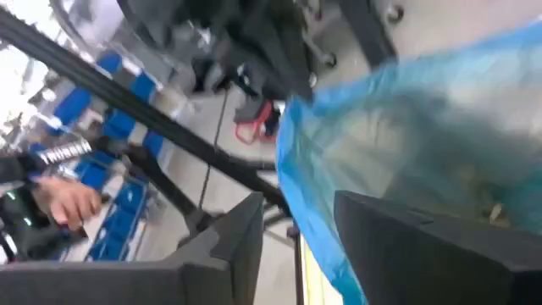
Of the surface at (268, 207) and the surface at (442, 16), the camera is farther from the surface at (442, 16).
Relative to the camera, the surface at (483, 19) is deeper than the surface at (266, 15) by one hundred forty centimetres.
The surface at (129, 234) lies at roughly three hundred thirteen centimetres from the camera.
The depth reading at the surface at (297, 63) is twenty-one centimetres.
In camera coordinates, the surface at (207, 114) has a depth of four hundred ten centimetres.
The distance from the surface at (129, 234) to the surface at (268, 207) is two hundred ninety-three centimetres.
